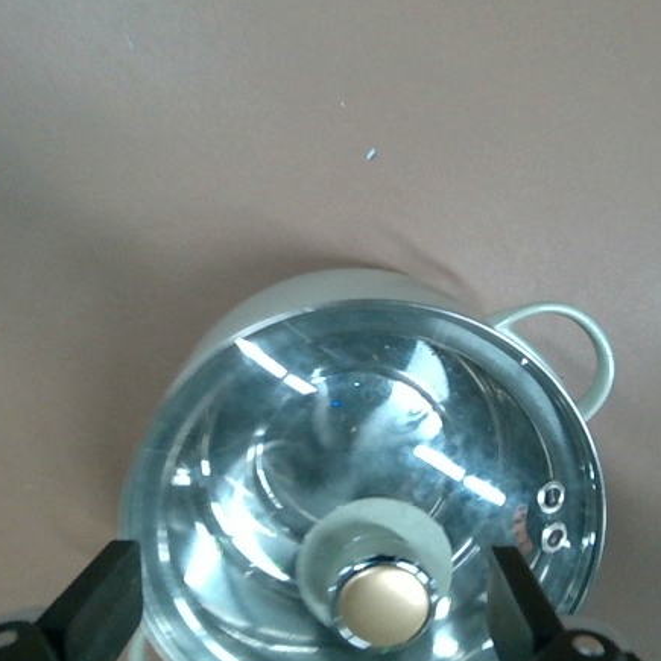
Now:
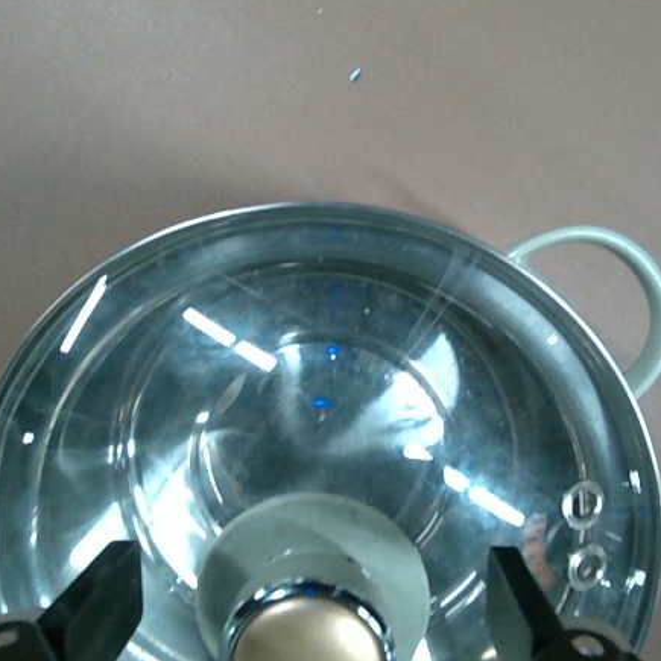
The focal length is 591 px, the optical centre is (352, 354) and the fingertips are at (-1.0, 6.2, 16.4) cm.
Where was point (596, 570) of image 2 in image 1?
[560, 538]
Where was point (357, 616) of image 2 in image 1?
[411, 575]
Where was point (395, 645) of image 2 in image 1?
[437, 591]
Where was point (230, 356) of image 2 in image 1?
[281, 387]
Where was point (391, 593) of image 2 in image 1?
[429, 559]
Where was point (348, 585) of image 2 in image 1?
[403, 556]
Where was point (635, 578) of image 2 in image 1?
[588, 538]
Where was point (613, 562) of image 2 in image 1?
[571, 531]
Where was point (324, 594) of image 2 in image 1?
[389, 563]
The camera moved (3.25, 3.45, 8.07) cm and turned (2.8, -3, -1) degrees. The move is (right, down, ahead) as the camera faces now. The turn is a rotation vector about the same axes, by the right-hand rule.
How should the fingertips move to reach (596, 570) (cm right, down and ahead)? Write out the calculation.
Same point in image 1: (560, 538)
Lens distortion: small
With the camera's turn undone = (560, 538) rotated by (-2.8, 3, 1) degrees = (596, 578)
Shift in y = 578 − 570 = 8 px, too small to triangulate
Estimated depth ≈ 18.7 cm
Right of the camera = (x − centre x) × depth ÷ focal length = (596 − 352) × 18.7 ÷ 591 = 7.7 cm
Down from the camera = (y − centre y) × depth ÷ focal length = (570 − 354) × 18.7 ÷ 591 = 6.8 cm
From the fingertips = (right, down, depth) − fingertips = (7.7, 6.8, 18.7) − (-1.0, 6.2, 16.4) = (8.7, 0.6, 2.3) cm
Would the fingertips close on that exact spot? no
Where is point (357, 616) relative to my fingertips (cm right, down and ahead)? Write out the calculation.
Same point in image 1: (411, 575)
Lens distortion: small
With the camera's turn undone = (411, 575) rotated by (-2.8, 3, 1) degrees = (440, 611)
Shift in x = 440 − 357 = 83 px
Pixels from centre = 440 − 352 = 88 px
Depth = (focal length × move right − pixels from centre × move ahead) ÷ shift = (591 × 3.25 − 88 × 8.07) ÷ 83 = (1920.75 − 710.16) ÷ 83 = 1210.59 ÷ 83 = 14.6 cm
Right of the camera = (x − centre x) × depth ÷ focal length = (357 − 352) × 14.6 ÷ 591 = 0.1 cm
Down from the camera = (y − centre y) × depth ÷ focal length = (616 − 354) × 14.6 ÷ 591 = 6.5 cm
From the fingertips = (right, down, depth) − fingertips = (0.1, 6.5, 14.6) − (-1.0, 6.2, 16.4) = (1.1, 0.3, -1.8) cm
Would the fingertips close on that exact spot? yes
